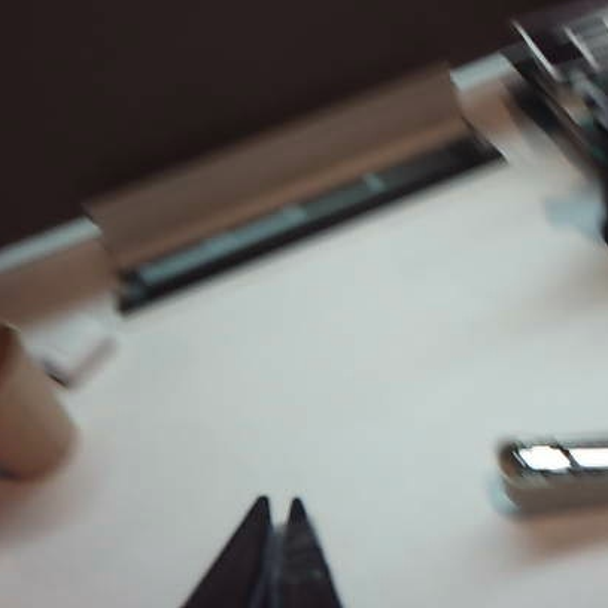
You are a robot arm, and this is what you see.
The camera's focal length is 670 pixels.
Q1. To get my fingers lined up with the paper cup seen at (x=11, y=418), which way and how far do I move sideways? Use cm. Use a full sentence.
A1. The lateral move that lines the hand up with the paper cup seen at (x=11, y=418) is 20.4 cm to the left.

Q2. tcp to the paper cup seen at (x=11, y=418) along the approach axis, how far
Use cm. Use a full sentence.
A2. Along the tool axis, the paper cup seen at (x=11, y=418) sits beyond the tool tip by 26.0 cm.

